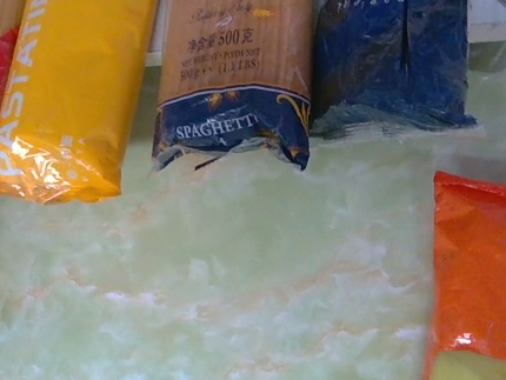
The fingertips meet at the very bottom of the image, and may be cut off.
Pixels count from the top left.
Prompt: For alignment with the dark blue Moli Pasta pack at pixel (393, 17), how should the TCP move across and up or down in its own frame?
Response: 7.8 cm right / 6.2 cm up

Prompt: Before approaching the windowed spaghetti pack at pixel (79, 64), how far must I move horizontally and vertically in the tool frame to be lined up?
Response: 6.2 cm left / 3.7 cm up

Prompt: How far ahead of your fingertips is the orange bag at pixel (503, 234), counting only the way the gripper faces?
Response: approximately 11.4 cm

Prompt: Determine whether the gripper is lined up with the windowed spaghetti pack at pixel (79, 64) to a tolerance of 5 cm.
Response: no

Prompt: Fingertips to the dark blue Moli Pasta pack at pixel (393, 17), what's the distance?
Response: approximately 16.2 cm

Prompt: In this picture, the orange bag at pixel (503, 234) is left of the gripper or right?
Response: right

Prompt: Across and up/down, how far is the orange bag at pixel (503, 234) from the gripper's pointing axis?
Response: 13.9 cm right / 3.0 cm down

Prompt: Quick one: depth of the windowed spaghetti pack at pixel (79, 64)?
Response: approximately 23.6 cm

